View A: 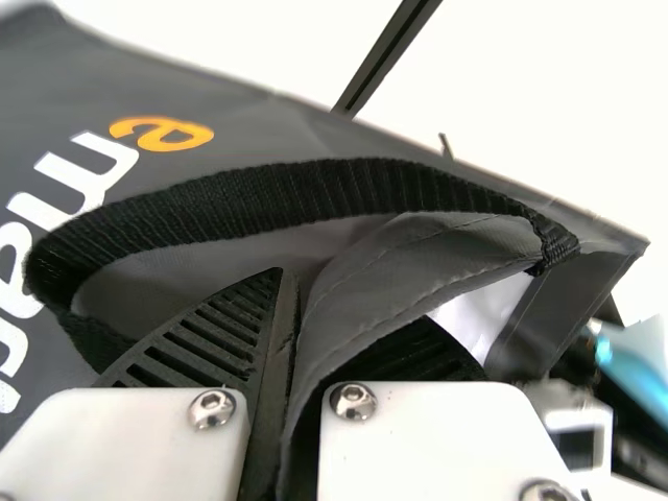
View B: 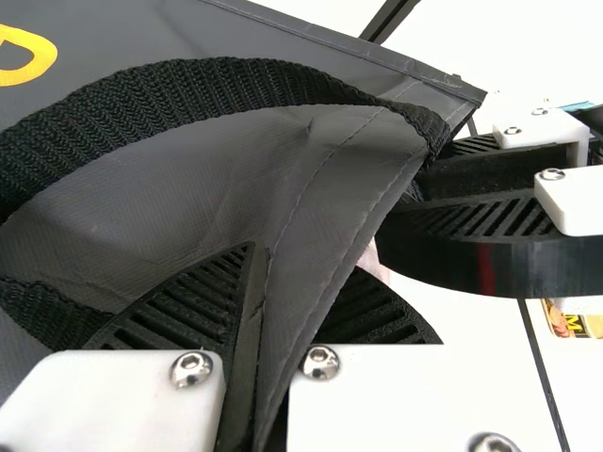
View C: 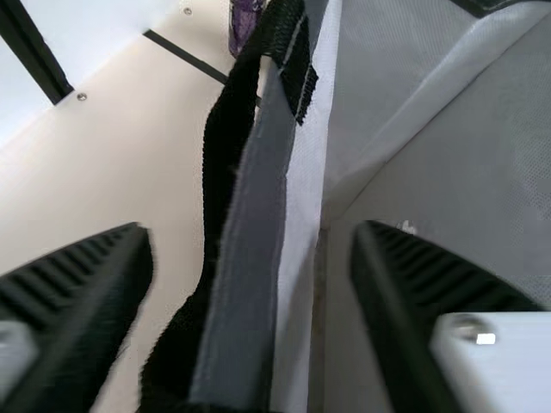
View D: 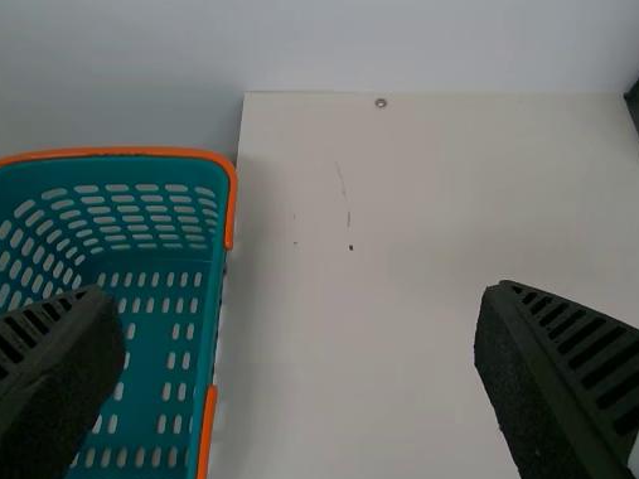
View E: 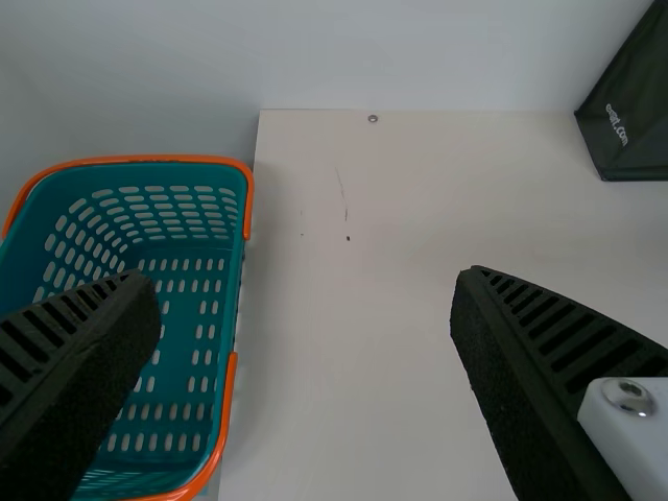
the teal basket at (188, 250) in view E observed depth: 60.0 cm
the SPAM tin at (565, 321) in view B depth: 48.3 cm
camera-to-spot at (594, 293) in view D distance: 47.6 cm
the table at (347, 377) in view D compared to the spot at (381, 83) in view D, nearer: The table at (347, 377) in view D
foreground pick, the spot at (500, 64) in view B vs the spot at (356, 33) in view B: The spot at (356, 33) in view B
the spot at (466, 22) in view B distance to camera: 45.7 cm
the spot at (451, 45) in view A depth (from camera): 44.9 cm
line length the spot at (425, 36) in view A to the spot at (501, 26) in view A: 9.1 cm
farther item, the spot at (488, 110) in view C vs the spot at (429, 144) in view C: The spot at (429, 144) in view C
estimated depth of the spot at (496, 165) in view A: 65.0 cm
